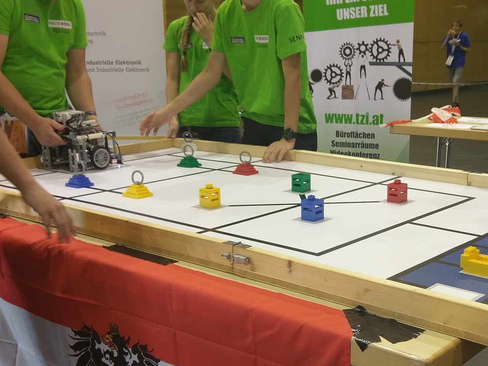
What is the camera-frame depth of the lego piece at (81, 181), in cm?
271.8
